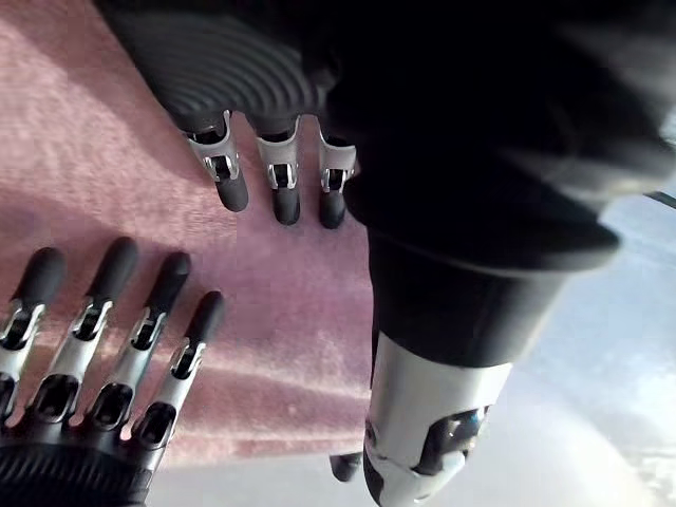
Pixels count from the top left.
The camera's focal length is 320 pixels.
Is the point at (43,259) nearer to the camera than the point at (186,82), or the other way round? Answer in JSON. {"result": "point at (186,82)"}
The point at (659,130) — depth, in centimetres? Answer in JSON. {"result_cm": 4.1}
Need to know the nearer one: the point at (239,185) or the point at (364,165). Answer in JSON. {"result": "point at (364,165)"}
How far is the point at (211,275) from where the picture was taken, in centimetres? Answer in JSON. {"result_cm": 16.6}
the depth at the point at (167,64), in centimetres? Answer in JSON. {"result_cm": 7.3}
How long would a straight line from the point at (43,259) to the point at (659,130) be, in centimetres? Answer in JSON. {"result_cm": 21.8}
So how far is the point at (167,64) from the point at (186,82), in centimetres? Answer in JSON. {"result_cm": 0.8}
